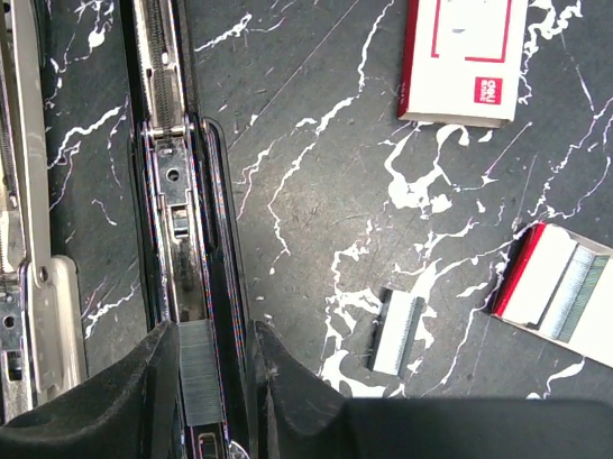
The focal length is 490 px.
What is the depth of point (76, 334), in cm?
18.9
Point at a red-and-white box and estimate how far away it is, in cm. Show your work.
Location: (464, 33)
Edges: (404, 54), (519, 65)
Size in pixels = √((519 - 404)² + (65 - 54)²) = 116 px
Actual size ≈ 4.1 cm
Distance from the camera = focal length × actual size / size in pixels = 490 × 4.1 / 116 = 17.3 cm
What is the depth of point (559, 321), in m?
0.180
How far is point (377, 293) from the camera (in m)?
0.190
